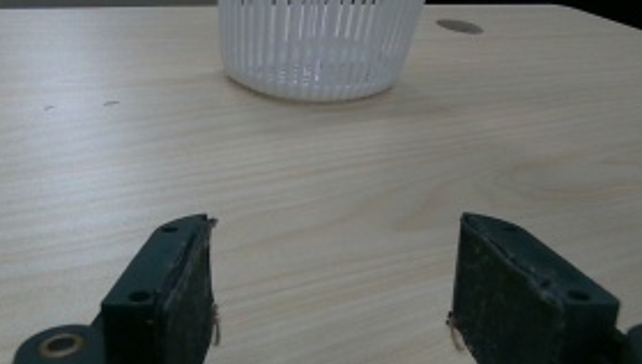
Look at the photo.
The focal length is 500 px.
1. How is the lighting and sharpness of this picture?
Dim and slightly soft
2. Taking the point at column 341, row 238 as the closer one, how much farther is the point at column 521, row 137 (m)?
0.125
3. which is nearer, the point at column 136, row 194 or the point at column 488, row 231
point at column 488, row 231
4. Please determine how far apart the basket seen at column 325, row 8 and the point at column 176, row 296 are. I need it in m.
0.252
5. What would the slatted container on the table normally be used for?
It is normally used for holding or storing small items.
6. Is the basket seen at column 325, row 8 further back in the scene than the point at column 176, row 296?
yes
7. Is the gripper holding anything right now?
No, its jaws are open with nothing between them.
